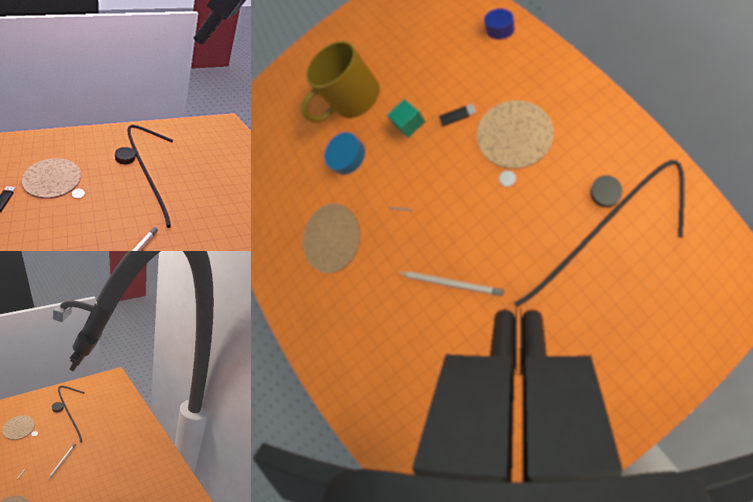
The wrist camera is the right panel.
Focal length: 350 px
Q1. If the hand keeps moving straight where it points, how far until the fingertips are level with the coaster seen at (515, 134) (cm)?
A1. I'd say 32.5 cm.

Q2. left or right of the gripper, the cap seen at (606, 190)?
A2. Confirmed: right.

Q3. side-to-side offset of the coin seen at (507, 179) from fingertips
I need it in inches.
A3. 0.5 in left.

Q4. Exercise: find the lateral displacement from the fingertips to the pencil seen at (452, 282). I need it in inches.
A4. Close to 2.9 in left.

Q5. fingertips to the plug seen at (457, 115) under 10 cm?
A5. No.

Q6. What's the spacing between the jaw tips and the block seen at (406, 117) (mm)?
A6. 356 mm from the fingertips.

